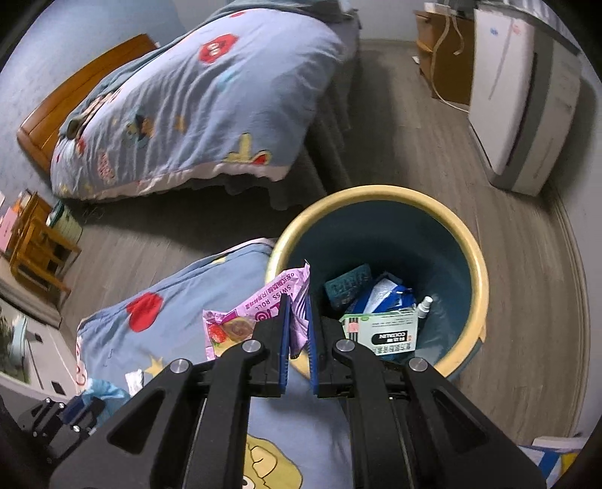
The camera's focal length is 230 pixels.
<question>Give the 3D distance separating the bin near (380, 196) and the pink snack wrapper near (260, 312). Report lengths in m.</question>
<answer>0.232 meters</answer>
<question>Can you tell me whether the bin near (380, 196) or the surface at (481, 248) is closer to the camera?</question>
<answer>The bin near (380, 196)</answer>
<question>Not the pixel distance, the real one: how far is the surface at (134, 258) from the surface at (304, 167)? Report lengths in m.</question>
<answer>0.762 meters</answer>
